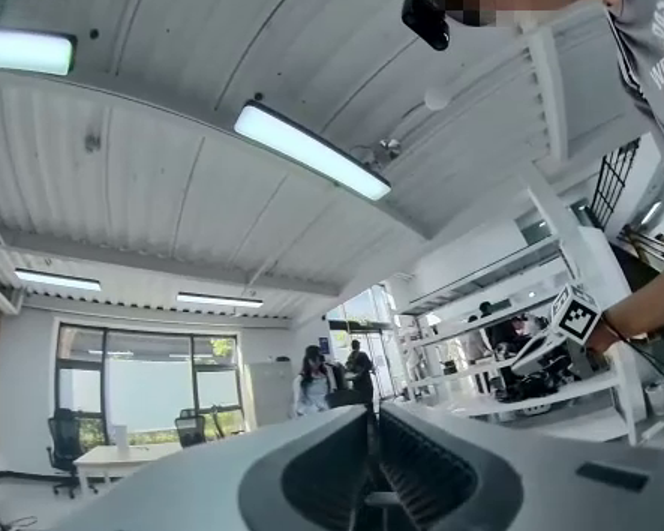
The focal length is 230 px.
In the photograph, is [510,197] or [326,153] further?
[510,197]

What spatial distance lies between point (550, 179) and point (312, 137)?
291.4 cm

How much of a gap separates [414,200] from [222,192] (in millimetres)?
2099

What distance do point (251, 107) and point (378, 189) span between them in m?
1.130

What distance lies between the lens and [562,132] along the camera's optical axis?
1.452 m

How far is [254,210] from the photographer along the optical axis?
2.450 meters

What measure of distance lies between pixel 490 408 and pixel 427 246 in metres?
2.344

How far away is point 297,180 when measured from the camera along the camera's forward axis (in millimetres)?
2199

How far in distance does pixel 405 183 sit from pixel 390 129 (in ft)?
2.342

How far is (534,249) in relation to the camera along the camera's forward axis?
5.293 feet

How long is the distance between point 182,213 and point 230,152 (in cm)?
94.1

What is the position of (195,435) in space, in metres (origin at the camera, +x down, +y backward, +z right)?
(2.992, -3.298, -2.681)

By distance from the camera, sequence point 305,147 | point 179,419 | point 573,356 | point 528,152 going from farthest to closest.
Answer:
1. point 179,419
2. point 528,152
3. point 305,147
4. point 573,356

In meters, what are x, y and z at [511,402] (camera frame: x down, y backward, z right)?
(1.231, -1.405, 1.598)

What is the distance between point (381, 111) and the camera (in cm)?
165.4

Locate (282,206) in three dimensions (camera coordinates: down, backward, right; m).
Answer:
(-0.639, -2.466, -0.538)

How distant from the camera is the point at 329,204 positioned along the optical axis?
2.535m

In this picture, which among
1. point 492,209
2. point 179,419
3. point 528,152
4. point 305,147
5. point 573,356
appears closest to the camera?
point 573,356

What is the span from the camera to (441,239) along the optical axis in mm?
3043

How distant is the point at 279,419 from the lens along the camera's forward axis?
4.192 m

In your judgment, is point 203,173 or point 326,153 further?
point 203,173

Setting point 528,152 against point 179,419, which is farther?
point 179,419

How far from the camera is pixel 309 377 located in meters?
2.503
